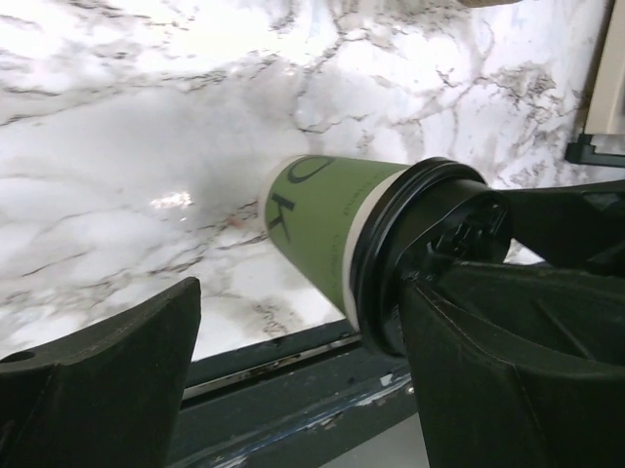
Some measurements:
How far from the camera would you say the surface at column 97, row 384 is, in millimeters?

80 mm

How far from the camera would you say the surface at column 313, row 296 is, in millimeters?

288 mm

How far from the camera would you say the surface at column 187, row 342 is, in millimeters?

133 mm

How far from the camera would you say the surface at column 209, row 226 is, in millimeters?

220 mm

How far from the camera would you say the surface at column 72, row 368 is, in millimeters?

72 mm

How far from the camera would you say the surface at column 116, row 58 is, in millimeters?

168 mm

